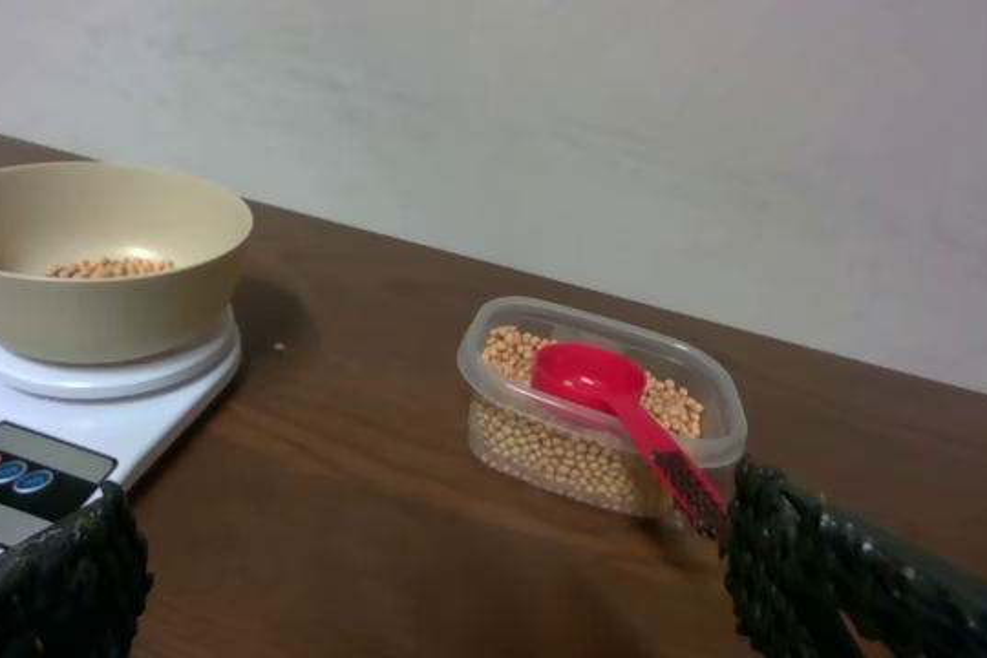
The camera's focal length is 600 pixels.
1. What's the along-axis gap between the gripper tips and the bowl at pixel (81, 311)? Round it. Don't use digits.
eighteen centimetres
